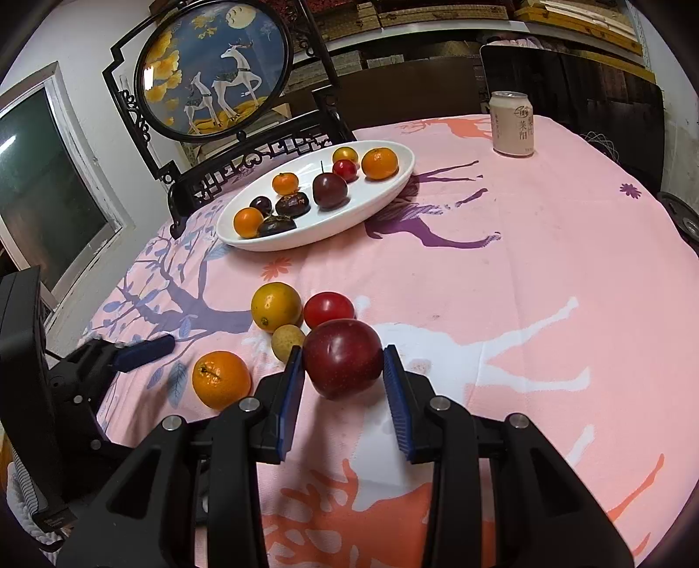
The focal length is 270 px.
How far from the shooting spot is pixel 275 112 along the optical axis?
100.9cm

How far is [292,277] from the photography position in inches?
9.30

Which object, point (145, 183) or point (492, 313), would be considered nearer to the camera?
point (492, 313)

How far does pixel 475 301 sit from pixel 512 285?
31 mm

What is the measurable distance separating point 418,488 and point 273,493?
0.08m

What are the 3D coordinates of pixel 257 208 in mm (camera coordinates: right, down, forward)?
(-111, -97, 316)

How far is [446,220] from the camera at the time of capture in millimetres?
229

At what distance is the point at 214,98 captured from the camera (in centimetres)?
35.5

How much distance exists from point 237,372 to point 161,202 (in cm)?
145.0

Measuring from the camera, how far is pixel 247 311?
0.22 metres

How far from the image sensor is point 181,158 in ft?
3.98

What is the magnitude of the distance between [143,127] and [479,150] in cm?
61.0

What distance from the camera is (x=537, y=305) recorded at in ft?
0.47

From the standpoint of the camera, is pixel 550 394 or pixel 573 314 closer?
pixel 550 394

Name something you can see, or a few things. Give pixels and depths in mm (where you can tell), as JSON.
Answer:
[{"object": "drink can", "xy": [512, 123], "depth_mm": 255}, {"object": "black stand", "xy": [214, 70]}, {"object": "dark red apple", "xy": [343, 358], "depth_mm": 109}]

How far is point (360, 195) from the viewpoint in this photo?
0.966ft

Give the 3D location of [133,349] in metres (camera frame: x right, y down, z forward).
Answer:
(-0.156, 0.047, 0.147)

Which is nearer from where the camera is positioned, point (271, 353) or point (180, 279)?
point (271, 353)
